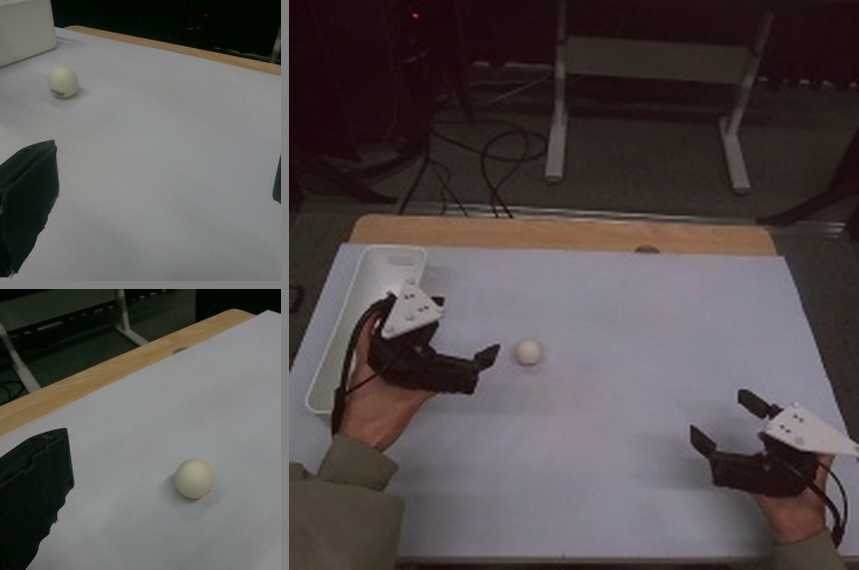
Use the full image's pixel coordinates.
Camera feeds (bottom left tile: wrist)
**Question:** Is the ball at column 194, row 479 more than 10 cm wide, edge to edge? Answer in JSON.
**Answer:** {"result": false}

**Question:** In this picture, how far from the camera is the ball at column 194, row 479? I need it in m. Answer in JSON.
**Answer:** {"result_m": 0.245}

